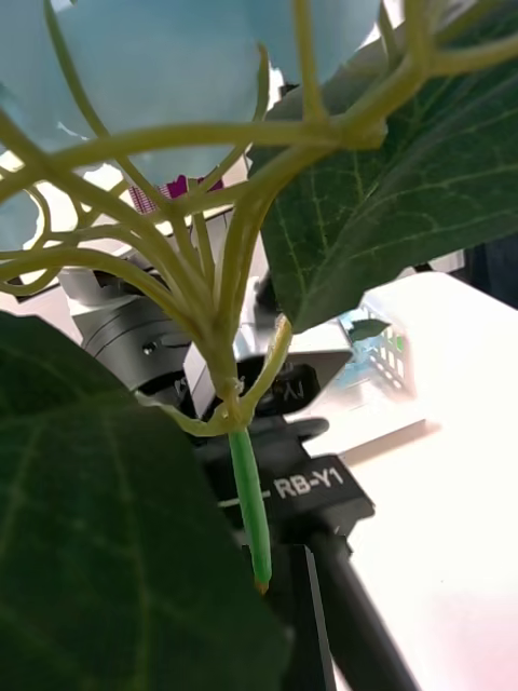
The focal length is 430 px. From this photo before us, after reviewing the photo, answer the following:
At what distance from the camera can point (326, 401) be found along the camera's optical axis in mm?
594

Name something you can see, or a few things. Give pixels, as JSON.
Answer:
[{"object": "green stem", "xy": [251, 507]}]

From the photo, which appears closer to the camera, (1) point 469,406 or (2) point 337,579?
(2) point 337,579

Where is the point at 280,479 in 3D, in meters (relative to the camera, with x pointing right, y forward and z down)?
(0.010, 0.157, 0.049)

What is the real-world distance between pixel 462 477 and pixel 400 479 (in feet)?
0.201

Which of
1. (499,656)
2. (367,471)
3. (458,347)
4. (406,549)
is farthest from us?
(458,347)

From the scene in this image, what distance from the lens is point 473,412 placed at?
50.5 cm

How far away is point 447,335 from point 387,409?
199 millimetres

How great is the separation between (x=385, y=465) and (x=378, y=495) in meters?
0.041

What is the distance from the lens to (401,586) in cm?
36.5

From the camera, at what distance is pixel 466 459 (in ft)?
1.489

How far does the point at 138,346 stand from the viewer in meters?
0.192

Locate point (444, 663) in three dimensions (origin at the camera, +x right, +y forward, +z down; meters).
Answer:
(0.141, 0.311, 0.235)

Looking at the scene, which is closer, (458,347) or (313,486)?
(313,486)

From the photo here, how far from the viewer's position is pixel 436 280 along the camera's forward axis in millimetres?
816

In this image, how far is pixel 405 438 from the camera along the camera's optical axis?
0.506 m

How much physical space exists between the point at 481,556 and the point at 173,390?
1.117 feet

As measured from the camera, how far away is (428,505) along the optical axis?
42.2cm
